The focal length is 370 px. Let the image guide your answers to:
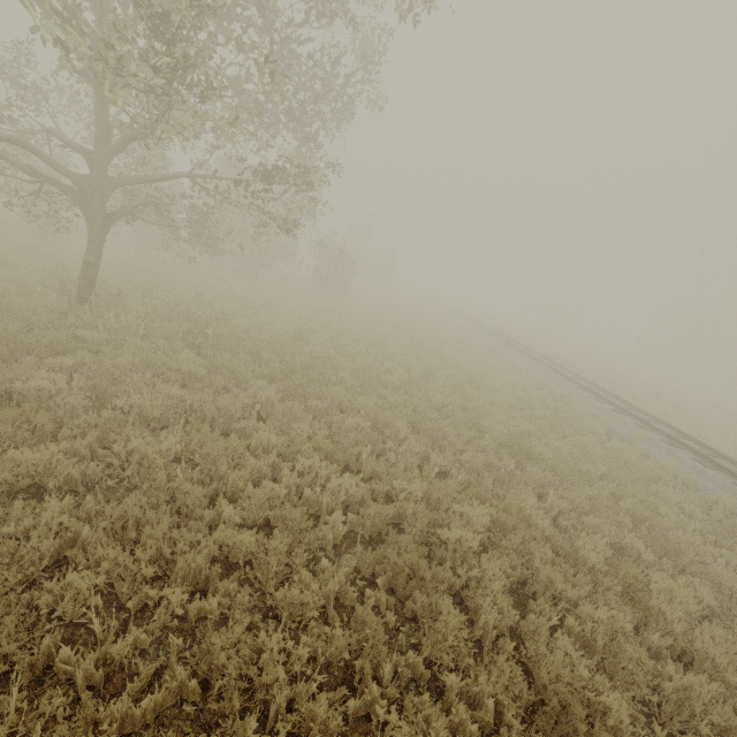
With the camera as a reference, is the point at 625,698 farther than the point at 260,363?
No

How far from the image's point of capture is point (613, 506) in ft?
24.5

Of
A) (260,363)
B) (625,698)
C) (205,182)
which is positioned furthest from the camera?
(260,363)

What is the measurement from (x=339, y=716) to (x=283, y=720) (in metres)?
0.47

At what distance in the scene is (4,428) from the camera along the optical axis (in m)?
4.95

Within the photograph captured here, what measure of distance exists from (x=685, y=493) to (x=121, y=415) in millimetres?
12581

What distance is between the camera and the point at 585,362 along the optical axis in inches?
1184

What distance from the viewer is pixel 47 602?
3.29 metres

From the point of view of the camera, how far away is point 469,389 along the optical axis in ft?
39.8

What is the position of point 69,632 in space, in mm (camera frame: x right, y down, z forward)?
(-2658, 2350, 3277)

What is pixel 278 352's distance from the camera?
10.7 m

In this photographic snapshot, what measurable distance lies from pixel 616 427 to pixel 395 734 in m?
13.6

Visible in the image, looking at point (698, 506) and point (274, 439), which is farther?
point (698, 506)

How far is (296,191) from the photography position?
10.5 metres

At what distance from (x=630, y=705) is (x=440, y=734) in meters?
2.27

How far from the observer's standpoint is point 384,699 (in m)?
3.44

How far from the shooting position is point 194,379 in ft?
25.8

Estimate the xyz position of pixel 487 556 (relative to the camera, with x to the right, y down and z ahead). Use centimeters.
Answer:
(154, 244, 477)

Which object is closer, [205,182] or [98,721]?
[98,721]

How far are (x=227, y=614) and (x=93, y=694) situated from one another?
44.8 inches

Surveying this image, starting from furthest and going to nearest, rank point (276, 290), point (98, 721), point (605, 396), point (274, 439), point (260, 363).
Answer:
1. point (276, 290)
2. point (605, 396)
3. point (260, 363)
4. point (274, 439)
5. point (98, 721)

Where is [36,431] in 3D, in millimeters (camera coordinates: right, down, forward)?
(-4768, 901, 5289)
